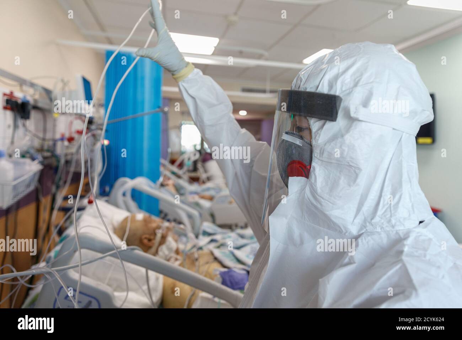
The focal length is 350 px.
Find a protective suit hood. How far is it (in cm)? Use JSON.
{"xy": [366, 141], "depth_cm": 71.9}
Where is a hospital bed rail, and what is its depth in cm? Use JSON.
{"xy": [129, 258], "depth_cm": 103.3}
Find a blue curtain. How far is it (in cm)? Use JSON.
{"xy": [134, 131], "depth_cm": 257.8}
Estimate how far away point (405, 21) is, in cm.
82.2
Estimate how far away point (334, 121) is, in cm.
73.7
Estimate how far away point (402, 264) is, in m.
0.650
